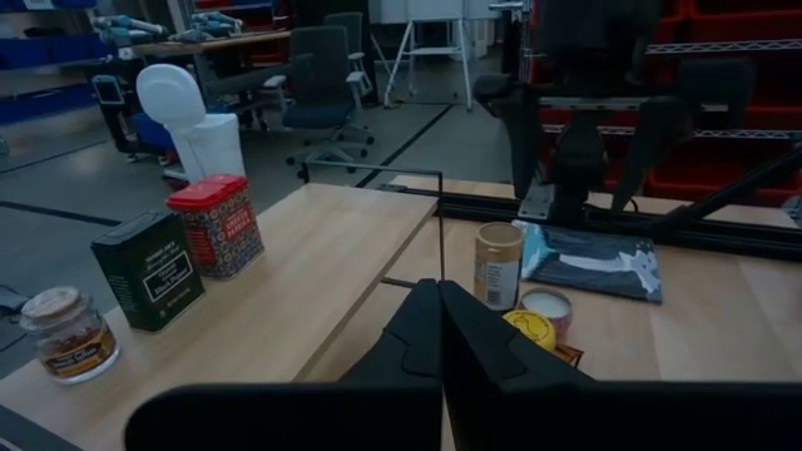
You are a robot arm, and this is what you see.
(1) Let me know the depth of the tan jar seen at 498,264.
1: 24 centimetres 2: 12 centimetres 3: 48 centimetres
Solution: 3: 48 centimetres
(2) Looking at this photo, what's the depth of the small pale-capped jar seen at 70,333?
1: 44 centimetres 2: 27 centimetres
Solution: 2: 27 centimetres
(3) What is the depth value of the red tin seen at 221,224?
1: 36 centimetres 2: 60 centimetres
Solution: 1: 36 centimetres
(4) What length does the dark tin seen at 149,268 have?
1: 8 centimetres 2: 13 centimetres 3: 33 centimetres 4: 21 centimetres
Solution: 1: 8 centimetres
